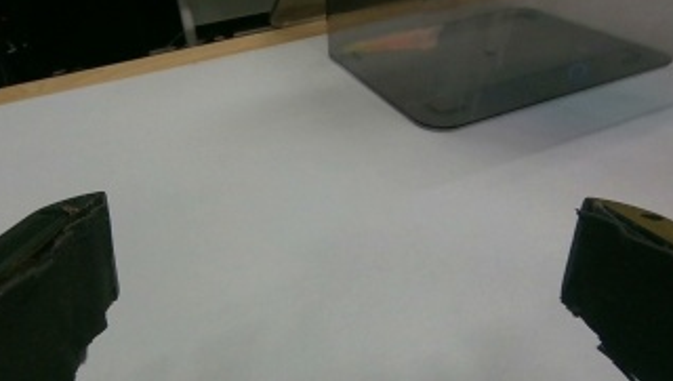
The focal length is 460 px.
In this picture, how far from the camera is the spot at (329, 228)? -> 23.2 centimeters, roughly.
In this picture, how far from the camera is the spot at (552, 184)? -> 25.6 centimeters, roughly.
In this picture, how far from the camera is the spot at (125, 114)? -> 33.4 centimeters, roughly.
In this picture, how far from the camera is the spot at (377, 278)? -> 20.5 centimeters, roughly.
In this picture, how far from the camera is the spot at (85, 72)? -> 44.8 centimeters, roughly.
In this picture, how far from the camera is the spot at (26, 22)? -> 159.3 centimeters, roughly.
